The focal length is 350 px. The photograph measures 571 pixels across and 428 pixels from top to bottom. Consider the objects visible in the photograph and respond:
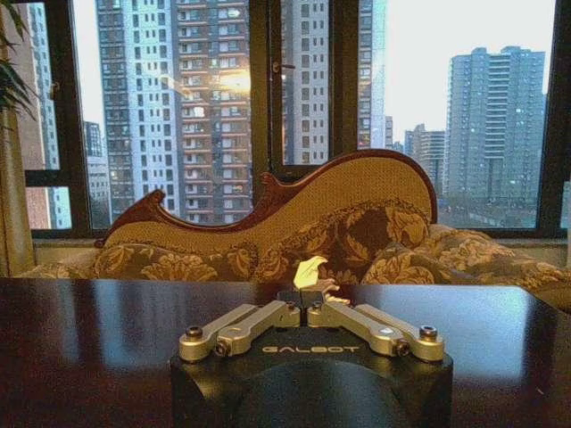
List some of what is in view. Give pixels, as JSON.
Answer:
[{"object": "small pale crumpled scrap", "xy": [309, 272]}]

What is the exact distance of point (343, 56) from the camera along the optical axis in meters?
1.55

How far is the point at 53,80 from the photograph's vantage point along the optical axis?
68.78 inches

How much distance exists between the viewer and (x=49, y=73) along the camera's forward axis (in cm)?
174.5

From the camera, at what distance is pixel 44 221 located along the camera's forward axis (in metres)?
1.89

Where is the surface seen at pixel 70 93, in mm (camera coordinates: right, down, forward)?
(-1068, -627, 1758)

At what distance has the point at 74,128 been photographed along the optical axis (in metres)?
1.79

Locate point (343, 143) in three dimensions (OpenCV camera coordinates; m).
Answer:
(0.288, -0.339, 1.606)

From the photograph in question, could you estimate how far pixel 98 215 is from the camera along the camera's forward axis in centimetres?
186.5

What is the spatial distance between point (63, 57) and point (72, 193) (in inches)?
26.72

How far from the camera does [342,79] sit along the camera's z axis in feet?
5.14

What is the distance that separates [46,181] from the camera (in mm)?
1848
